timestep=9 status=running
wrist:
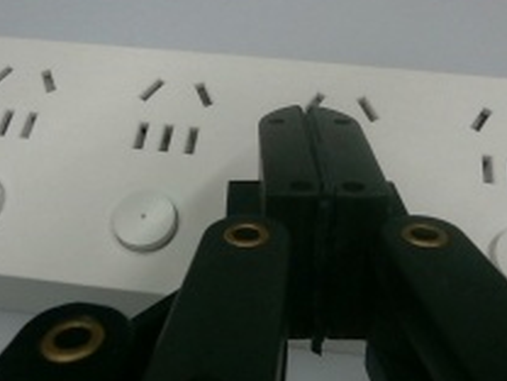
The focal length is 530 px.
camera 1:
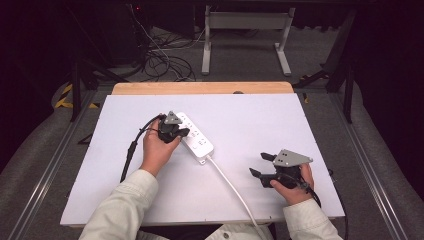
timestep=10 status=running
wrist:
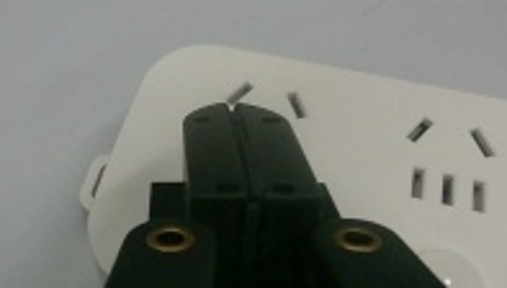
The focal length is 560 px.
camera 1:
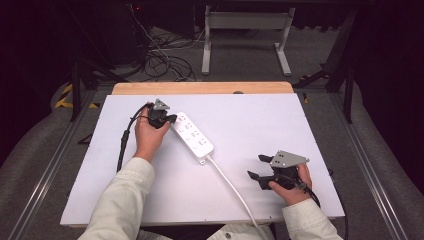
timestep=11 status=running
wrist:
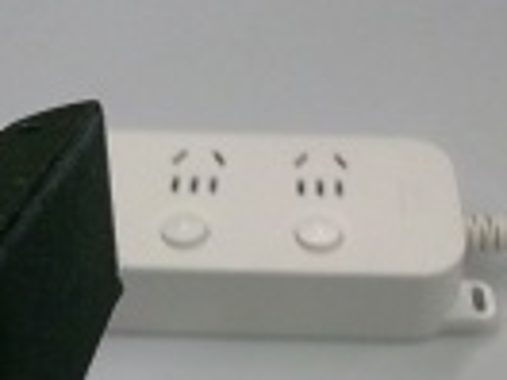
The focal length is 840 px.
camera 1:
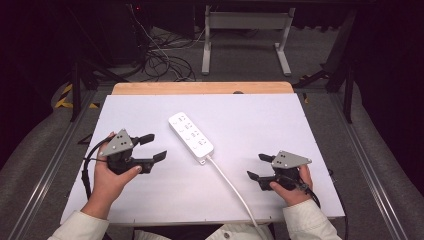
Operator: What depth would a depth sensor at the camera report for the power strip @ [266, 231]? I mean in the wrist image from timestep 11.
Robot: ~262 mm
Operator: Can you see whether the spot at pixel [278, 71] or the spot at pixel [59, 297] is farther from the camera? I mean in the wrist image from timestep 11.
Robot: the spot at pixel [278, 71]
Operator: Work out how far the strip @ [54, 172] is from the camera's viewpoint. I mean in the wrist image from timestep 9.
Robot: ~127 mm
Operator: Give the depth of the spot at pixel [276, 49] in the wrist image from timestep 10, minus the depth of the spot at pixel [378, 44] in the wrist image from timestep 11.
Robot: -215 mm
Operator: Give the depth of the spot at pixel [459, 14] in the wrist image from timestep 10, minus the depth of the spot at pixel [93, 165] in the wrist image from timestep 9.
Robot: 69 mm
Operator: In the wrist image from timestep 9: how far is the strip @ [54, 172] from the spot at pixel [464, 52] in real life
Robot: ~138 mm
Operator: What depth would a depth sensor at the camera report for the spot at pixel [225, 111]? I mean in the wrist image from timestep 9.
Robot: ~134 mm
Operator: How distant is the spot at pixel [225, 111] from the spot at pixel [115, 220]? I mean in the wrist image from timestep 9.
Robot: ~39 mm
